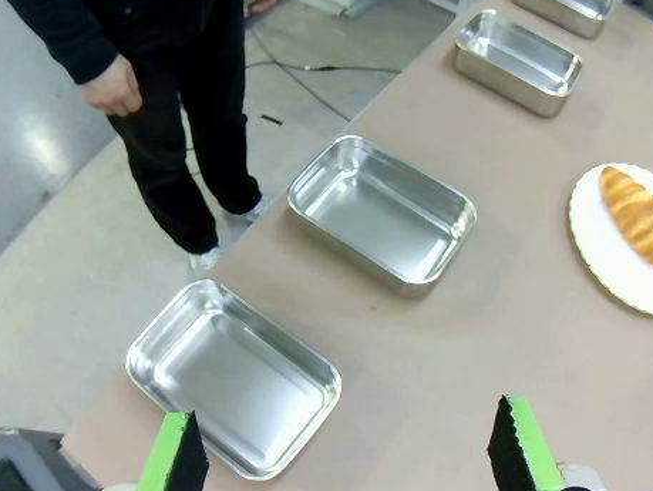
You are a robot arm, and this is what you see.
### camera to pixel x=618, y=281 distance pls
0.55 m

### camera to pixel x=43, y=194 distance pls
1.74 m

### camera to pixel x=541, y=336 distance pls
0.53 m

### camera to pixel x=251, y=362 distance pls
0.51 m

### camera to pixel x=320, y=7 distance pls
2.23 m

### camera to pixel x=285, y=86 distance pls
1.97 m

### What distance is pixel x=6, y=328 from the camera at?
1.49 m

